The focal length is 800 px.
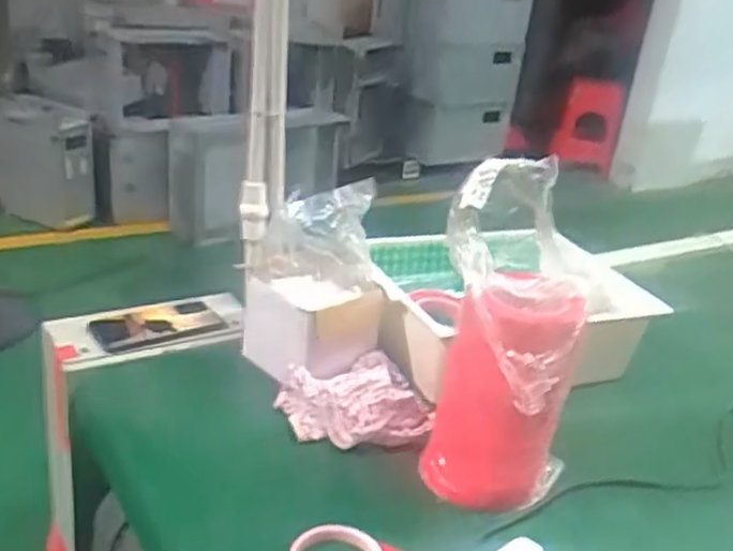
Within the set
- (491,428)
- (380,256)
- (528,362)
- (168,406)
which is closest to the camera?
(528,362)

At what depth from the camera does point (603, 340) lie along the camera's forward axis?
105.4 centimetres

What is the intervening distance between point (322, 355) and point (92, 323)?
1.038ft

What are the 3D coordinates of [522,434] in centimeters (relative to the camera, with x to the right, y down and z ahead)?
(16.0, 16.3, 81.9)

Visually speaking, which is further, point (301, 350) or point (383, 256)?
point (383, 256)

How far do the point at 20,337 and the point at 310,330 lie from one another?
5.078ft

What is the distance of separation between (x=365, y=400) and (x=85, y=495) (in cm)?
41.0

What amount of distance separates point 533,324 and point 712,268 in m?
0.836

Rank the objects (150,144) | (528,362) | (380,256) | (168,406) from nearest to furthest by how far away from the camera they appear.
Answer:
(528,362)
(168,406)
(380,256)
(150,144)

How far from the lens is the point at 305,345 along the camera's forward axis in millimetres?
1017

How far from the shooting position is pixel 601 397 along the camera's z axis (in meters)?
1.037

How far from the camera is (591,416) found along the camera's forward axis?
0.988 meters

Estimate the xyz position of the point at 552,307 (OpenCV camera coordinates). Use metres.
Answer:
(0.180, 0.031, 0.771)

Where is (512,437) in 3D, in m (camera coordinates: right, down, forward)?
(0.151, 0.168, 0.823)

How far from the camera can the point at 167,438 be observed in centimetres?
95.8

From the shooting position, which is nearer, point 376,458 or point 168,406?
point 376,458

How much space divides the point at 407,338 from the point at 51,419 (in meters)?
0.455

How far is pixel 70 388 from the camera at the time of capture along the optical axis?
99.0 cm

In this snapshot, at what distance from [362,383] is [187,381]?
225mm

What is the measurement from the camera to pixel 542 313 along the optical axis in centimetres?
77.4

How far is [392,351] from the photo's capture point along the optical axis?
1032 mm

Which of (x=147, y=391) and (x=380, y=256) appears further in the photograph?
(x=380, y=256)

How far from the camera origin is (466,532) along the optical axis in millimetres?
812
